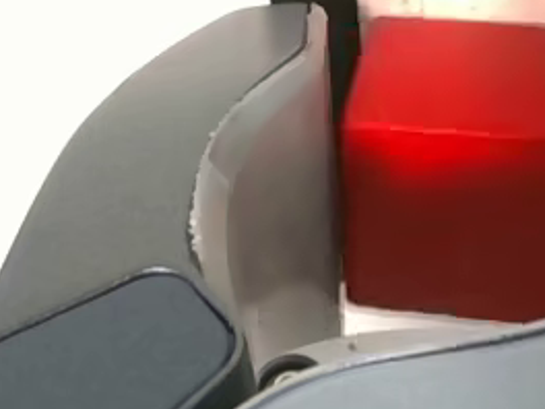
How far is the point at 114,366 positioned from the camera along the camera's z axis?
7.0 centimetres

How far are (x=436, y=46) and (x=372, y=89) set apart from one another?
0.021 metres

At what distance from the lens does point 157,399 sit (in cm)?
6.7

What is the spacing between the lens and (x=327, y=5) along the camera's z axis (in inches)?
6.19

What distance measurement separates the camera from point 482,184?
0.118m

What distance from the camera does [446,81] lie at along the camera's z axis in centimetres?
12.9

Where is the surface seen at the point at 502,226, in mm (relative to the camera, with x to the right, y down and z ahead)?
(35, 3, 121)

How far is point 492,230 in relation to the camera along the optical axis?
0.398 ft

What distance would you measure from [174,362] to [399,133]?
60 mm

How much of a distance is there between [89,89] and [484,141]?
103 millimetres

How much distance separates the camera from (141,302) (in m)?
0.074

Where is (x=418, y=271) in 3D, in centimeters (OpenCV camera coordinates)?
(2.3, 1.0, 12.8)

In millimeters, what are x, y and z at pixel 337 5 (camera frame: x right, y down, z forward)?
(13, -40, 157)

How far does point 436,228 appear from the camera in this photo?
0.124 m

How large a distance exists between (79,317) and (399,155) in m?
0.060

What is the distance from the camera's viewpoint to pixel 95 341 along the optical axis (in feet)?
0.236
